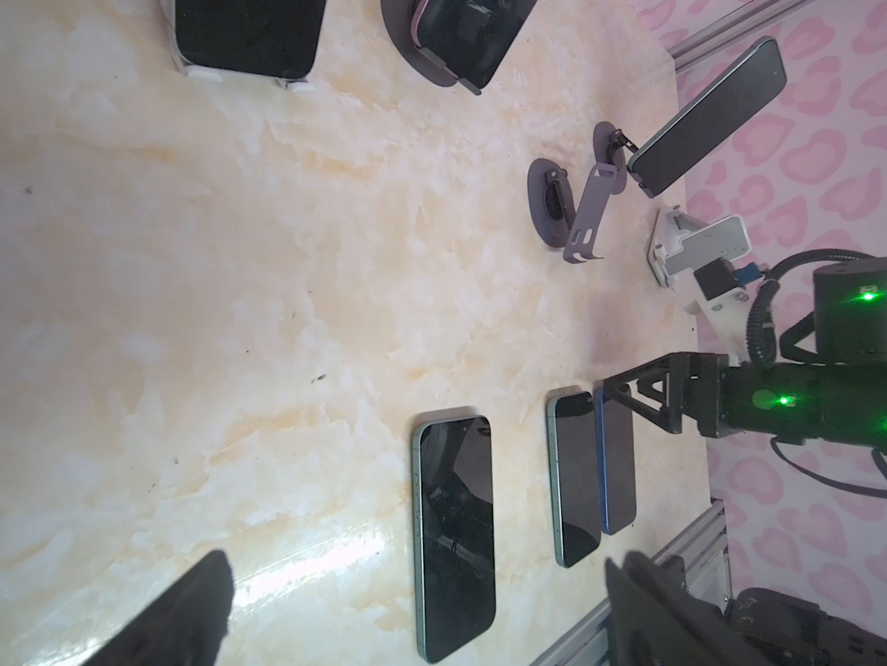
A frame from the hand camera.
OK, so which way does the phone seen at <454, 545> need to be slid to line up with the gripper, left or right in this view?
A) left
B) right
A
In this photo, which way must the dark round stand seen at <398, 29> travel vertically to reach the phone: up or down?
A) down
B) up
A
Which sideways direction should the gripper take to line up with the dark round stand seen at <398, 29>?
A) left
B) right
A
If the gripper moves 25 cm forward, will its fingertips undershoot the phone?
A) No
B) Yes
A
